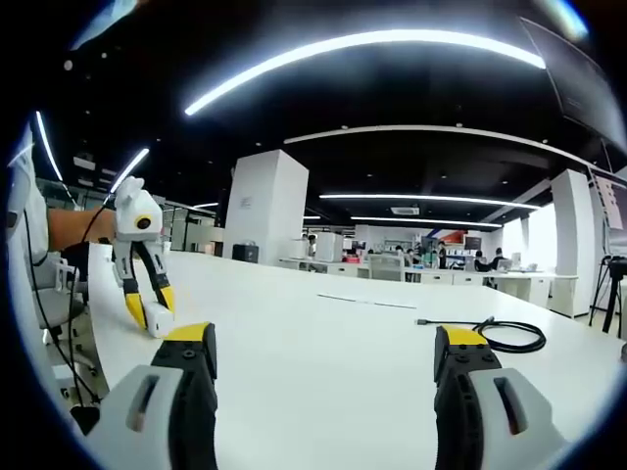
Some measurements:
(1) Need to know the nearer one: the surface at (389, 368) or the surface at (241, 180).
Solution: surface at (389, 368)
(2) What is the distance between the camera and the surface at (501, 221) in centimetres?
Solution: 459
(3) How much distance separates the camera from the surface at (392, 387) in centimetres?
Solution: 16
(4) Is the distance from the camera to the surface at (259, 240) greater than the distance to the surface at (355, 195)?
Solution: no
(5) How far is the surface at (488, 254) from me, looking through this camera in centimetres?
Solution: 479
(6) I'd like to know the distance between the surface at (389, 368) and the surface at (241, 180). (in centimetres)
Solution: 388
